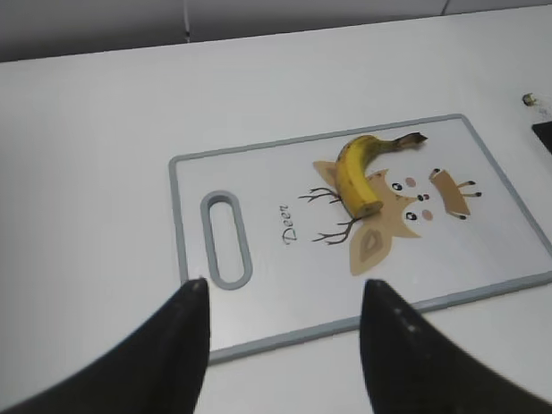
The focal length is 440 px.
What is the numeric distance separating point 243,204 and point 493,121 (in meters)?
0.330

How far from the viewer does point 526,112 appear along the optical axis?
1.818 feet

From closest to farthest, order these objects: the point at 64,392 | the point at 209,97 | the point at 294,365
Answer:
the point at 64,392, the point at 294,365, the point at 209,97

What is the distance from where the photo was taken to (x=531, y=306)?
1.366ft

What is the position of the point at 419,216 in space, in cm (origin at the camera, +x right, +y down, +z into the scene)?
(15.0, 1.0, 46.1)

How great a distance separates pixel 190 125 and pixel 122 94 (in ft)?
0.336

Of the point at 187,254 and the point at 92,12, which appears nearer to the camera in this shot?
the point at 187,254

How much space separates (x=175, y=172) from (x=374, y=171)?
0.221 meters

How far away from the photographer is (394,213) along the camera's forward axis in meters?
0.462

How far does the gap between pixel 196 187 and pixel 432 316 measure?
0.268 m

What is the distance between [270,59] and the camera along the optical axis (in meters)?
0.595

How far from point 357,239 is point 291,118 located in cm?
18.0

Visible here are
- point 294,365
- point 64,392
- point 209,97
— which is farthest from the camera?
point 209,97

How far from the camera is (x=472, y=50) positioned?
61.8cm

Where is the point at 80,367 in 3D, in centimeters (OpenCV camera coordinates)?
(-16.4, 13.4, 37.6)

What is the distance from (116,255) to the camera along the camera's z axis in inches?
16.98

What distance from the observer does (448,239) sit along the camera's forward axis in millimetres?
449

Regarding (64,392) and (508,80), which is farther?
(508,80)

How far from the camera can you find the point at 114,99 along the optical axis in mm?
544

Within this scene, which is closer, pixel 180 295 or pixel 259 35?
pixel 180 295

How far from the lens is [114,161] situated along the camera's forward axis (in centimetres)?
49.3

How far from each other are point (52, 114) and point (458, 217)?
1.574 feet

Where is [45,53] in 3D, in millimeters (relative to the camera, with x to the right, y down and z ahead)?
(-318, -213, 607)
